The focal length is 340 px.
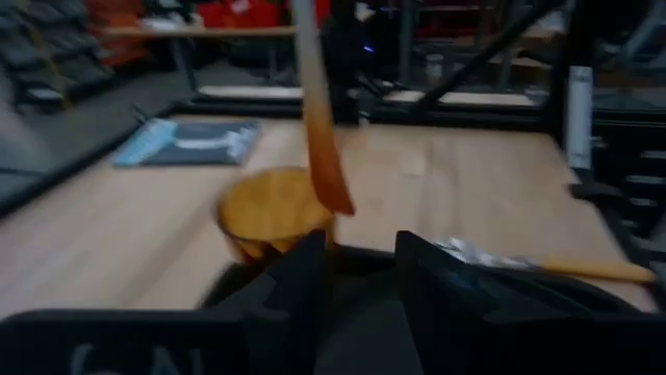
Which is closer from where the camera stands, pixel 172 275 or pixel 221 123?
pixel 172 275

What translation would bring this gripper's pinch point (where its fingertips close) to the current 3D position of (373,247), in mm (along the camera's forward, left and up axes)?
(258, -31, -43)

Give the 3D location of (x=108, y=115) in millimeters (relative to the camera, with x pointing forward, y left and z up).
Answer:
(3403, 2310, 766)

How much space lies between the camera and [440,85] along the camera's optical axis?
0.569m

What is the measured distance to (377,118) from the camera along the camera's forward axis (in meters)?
0.636

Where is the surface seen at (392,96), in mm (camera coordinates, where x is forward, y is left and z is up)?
(707, -121, 197)

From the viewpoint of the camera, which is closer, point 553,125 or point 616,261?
point 616,261

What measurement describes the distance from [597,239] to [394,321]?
265 millimetres

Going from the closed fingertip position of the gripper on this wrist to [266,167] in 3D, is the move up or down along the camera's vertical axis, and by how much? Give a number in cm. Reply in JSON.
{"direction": "up", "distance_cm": 5.5}

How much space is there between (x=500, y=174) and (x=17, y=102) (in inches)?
191.65

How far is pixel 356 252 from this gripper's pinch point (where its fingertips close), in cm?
22.3

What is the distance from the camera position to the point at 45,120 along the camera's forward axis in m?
3.353

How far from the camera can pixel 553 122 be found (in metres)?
0.567

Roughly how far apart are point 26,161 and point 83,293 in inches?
125.27

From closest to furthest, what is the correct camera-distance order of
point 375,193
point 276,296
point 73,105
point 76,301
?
point 276,296 → point 76,301 → point 375,193 → point 73,105

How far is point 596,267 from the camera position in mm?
321

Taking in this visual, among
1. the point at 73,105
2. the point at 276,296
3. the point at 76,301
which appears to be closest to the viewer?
the point at 276,296

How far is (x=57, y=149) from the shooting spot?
280.6 cm

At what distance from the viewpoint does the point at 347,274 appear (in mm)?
330

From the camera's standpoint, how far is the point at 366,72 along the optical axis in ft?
2.015

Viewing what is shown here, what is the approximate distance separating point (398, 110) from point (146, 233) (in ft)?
1.491

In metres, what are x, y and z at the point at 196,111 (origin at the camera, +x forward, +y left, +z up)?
(0.731, 0.303, 0.171)

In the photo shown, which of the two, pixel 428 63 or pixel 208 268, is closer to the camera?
pixel 208 268

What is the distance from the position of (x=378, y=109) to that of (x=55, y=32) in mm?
4674

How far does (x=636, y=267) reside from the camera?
1.045 ft

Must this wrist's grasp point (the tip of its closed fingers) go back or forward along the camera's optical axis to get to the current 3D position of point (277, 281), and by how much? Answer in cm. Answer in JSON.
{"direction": "back", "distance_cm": 4.0}

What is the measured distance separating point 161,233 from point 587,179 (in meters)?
0.563
